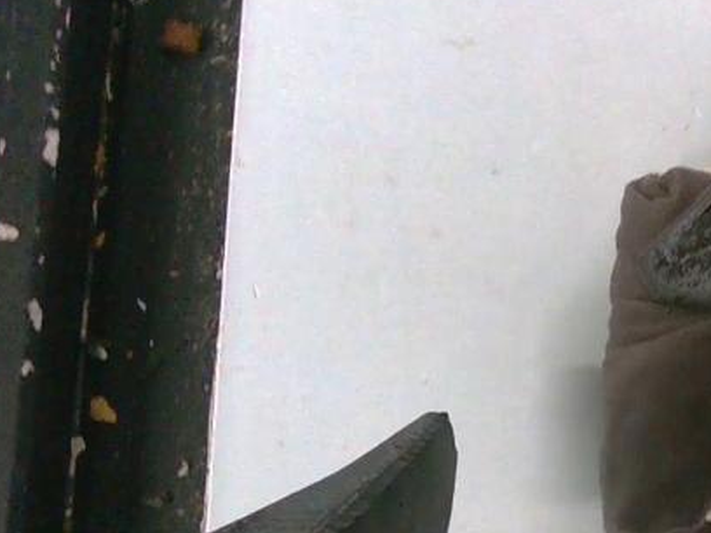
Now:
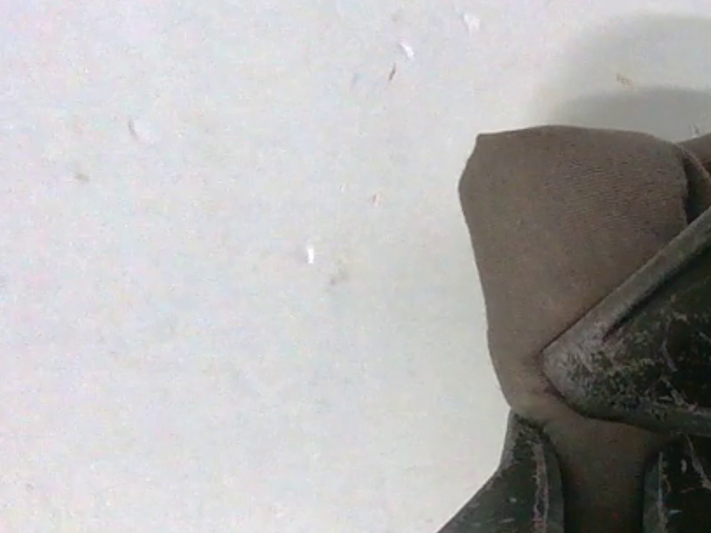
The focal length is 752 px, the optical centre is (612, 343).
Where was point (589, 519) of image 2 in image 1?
on the gripper
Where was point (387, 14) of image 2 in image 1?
[686, 90]
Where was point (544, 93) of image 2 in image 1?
out of view
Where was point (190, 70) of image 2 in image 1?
[567, 113]
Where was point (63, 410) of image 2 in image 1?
[455, 327]
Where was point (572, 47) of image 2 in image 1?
out of view
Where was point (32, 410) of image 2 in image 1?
[437, 324]
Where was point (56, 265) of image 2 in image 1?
[470, 227]
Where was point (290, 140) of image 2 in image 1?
[620, 162]
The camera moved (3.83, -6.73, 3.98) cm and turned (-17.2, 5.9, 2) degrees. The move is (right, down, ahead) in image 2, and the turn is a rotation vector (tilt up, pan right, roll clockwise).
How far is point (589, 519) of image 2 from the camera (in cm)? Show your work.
Match in image 1: it moves with the camera, so can't triangulate
Depth ≈ 9.2 cm
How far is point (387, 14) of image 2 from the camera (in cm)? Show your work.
Match in image 1: (686, 90)
Lens distortion: small
Without the rotation = (686, 90) rotated by (17.2, -5.9, -2) degrees = (599, -199)
Disparity in y = -199 - 14 = -213 px
Pixels from centre = -199 - 343 = -542 px
Depth = (focal length × move down - pixels from centre × move ahead) / disparity = (752 × (-6.73) - (-542) × 3.98) / (-213) = (-5060.96 - (-2157.16)) / (-213) = -2903.8 / (-213) = 13.6 cm
